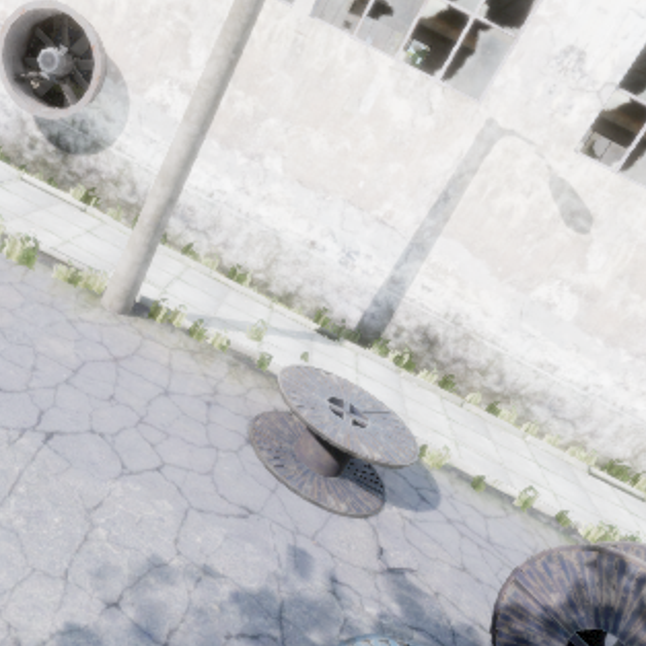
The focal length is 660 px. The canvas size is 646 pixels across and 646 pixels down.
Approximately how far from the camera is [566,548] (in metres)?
6.69

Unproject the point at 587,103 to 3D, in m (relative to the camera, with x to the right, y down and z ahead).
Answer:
(4.81, -4.11, 13.31)

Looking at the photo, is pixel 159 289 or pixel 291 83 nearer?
pixel 159 289

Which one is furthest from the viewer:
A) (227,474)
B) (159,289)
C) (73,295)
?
(159,289)

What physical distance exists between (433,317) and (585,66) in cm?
548

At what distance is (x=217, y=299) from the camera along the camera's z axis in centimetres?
1281

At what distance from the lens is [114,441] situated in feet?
23.4

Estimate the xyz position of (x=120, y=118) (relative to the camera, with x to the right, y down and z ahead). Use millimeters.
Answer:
(-4344, -4328, 13433)

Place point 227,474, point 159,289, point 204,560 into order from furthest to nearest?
point 159,289 > point 227,474 > point 204,560

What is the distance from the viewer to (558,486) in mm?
13262

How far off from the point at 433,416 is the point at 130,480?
762 centimetres

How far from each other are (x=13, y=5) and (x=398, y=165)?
28.1 feet

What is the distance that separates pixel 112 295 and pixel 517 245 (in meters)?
8.40

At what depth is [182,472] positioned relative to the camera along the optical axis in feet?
24.0

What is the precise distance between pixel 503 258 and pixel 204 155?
6.52m

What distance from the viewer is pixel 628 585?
20.7 feet

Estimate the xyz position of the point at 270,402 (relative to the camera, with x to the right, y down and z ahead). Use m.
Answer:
(-0.87, 1.22, 10.05)

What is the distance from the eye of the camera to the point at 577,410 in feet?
50.1

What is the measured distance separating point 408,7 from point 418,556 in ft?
78.6

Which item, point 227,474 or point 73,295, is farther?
point 73,295

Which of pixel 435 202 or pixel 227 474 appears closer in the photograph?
pixel 227 474

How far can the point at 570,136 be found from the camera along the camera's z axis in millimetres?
13506

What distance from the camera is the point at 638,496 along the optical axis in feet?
49.5
